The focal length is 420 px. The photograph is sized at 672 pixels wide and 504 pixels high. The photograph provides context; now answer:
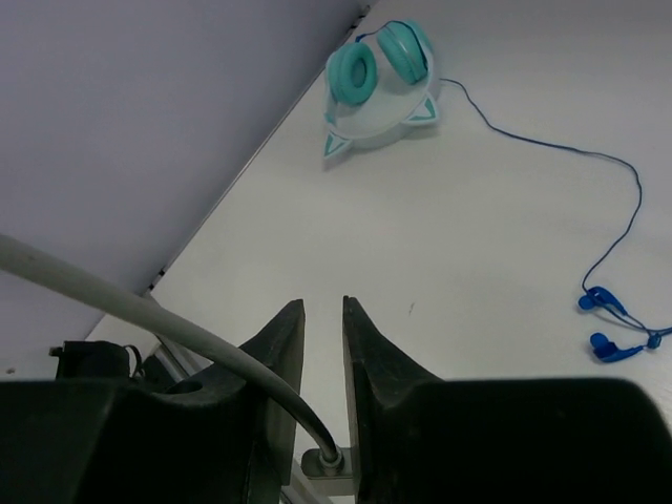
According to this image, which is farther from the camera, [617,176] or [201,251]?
[201,251]

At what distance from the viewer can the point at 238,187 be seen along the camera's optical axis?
2.307 feet

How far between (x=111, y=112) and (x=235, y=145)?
0.209 m

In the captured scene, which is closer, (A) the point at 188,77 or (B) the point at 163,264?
(A) the point at 188,77

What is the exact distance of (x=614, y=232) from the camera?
35.1 cm

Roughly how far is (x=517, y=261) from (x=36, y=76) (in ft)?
2.107

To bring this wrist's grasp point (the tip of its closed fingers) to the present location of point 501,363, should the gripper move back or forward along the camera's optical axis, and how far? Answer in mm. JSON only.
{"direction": "forward", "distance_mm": 196}

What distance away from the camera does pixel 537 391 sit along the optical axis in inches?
1.29

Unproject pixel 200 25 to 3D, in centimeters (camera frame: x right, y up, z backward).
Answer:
(-22.1, 36.7, -65.8)

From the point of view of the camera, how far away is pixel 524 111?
0.469 m

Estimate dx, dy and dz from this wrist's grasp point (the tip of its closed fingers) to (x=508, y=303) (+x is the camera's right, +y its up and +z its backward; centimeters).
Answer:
(15.7, -2.4, -21.8)

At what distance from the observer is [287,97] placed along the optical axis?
798 mm

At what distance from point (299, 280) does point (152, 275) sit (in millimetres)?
359

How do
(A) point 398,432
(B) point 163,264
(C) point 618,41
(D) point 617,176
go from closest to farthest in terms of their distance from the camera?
1. (A) point 398,432
2. (D) point 617,176
3. (C) point 618,41
4. (B) point 163,264

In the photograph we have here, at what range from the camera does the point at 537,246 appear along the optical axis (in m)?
0.381

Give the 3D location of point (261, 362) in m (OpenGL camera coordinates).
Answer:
(-0.016, -0.023, -0.088)

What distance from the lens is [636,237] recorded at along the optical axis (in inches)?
13.39

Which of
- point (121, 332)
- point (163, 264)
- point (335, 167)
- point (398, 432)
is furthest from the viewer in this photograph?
point (163, 264)

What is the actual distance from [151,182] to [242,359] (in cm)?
68.7

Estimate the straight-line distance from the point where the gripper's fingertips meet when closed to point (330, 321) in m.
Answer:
0.316

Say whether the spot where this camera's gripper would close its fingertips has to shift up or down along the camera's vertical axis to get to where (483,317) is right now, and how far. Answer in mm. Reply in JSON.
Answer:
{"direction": "down", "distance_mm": 37}

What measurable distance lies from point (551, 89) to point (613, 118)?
0.083 metres

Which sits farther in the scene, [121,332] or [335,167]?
[121,332]

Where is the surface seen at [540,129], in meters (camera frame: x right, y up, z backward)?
(0.218, 0.135, -0.445)

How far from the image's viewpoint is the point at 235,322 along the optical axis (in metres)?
0.538

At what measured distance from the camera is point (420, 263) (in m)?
0.438

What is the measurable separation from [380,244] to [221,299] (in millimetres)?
246
